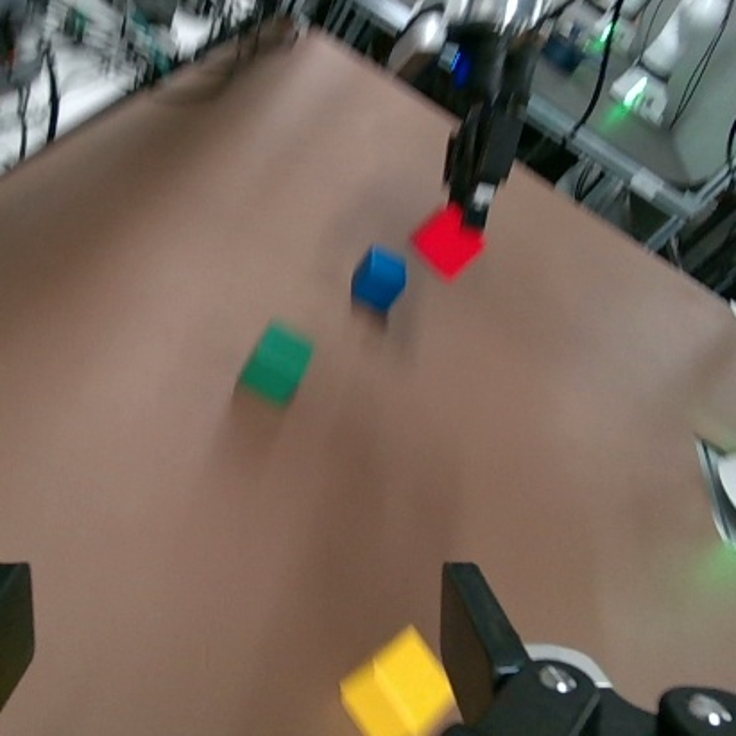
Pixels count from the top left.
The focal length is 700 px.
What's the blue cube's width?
6 cm.

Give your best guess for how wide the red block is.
6 cm.

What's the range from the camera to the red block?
62 cm.

